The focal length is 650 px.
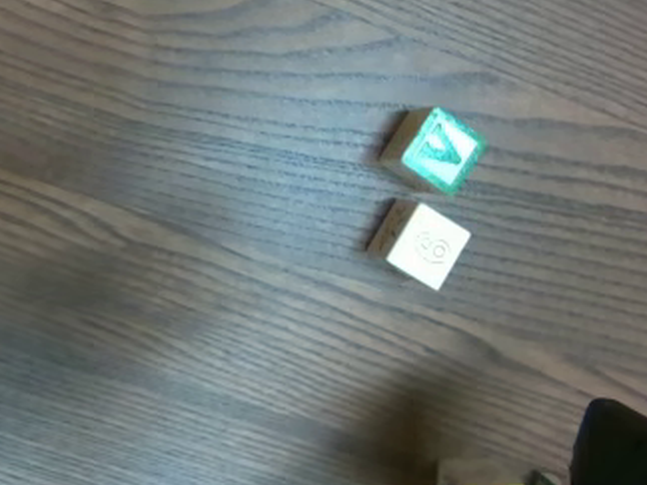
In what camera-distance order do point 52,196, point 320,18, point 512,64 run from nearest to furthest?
point 52,196 < point 320,18 < point 512,64

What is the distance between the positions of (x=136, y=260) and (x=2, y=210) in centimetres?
6.6

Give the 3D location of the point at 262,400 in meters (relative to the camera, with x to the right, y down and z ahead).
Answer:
(-0.031, 0.077, 0.322)

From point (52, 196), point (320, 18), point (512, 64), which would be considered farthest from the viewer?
point (512, 64)

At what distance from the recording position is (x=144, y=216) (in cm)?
29.6

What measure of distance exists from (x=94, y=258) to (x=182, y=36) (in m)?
0.111

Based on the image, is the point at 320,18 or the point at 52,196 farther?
the point at 320,18

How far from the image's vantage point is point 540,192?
34.4 cm

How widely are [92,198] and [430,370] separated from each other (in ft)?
0.613

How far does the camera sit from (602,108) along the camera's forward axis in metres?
0.347

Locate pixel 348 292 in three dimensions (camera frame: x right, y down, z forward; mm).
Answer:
(11, 24, 326)

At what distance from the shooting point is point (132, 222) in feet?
0.969

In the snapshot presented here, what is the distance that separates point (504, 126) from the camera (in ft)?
1.098

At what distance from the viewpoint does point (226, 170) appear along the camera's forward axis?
0.303 metres

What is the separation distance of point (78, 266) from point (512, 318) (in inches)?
8.54

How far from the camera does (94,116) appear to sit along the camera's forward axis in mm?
285

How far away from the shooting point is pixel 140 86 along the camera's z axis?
28.9cm

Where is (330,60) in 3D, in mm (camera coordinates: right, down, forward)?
(3, -87, 309)

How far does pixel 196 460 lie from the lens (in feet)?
1.041

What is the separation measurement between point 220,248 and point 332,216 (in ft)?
0.185

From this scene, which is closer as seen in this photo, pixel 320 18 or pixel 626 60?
pixel 320 18

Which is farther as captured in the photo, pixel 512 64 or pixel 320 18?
pixel 512 64

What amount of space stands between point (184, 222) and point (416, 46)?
14.0cm
